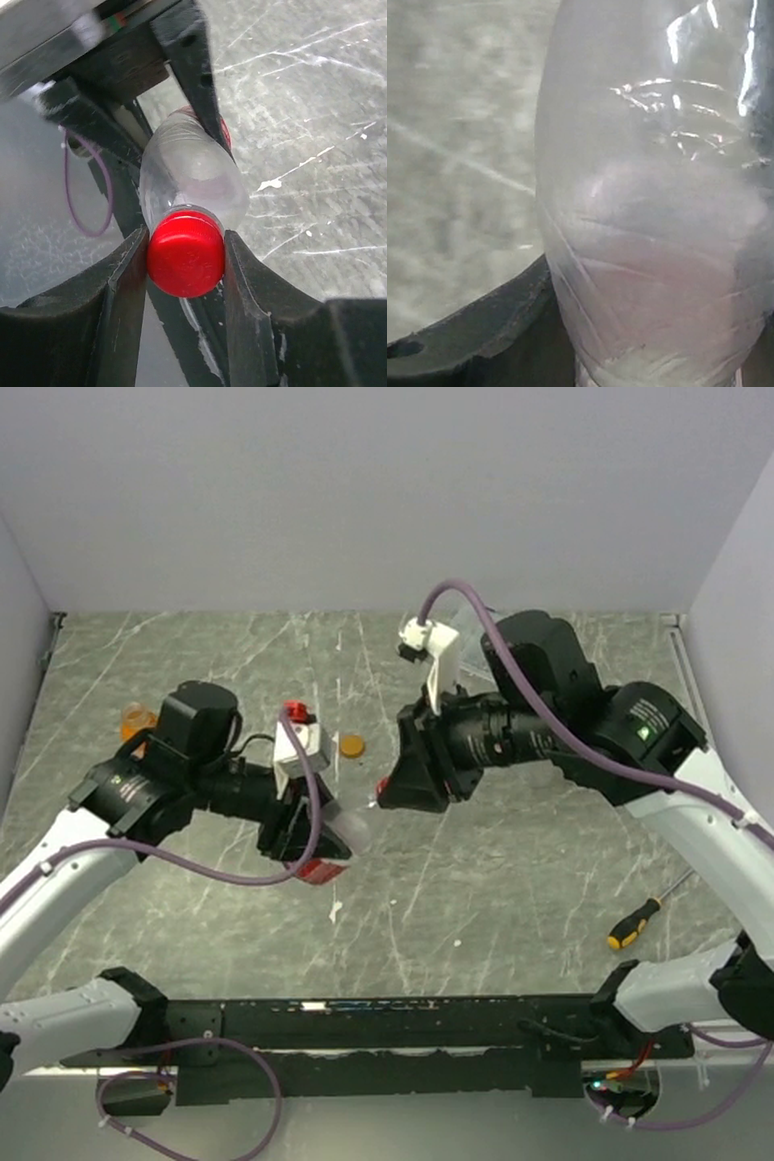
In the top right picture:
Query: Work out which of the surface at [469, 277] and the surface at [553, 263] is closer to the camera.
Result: the surface at [553, 263]
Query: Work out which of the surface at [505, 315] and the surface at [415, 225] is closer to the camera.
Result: the surface at [505, 315]
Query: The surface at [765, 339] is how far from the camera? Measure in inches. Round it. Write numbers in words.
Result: three inches
